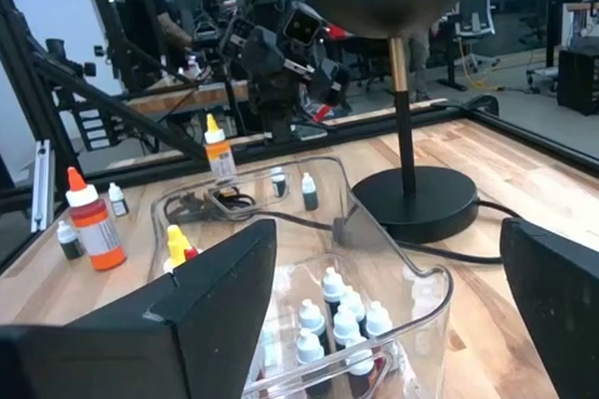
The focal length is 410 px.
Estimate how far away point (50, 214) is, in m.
0.61
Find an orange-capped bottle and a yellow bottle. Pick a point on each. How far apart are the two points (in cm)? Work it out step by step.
Orange-capped bottle: pixel (99, 237), depth ≈ 44.6 cm
Yellow bottle: pixel (218, 146), depth ≈ 59.3 cm
Difference across the image ≈ 13.6 cm
Depth difference = 59.3 − 44.6 = 14.7 cm
Straight-line distance = √(difference across the image² + depth difference²) = √(13.6² + 14.7²) = 20.0 cm
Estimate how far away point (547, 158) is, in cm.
57.9
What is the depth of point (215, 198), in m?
0.55
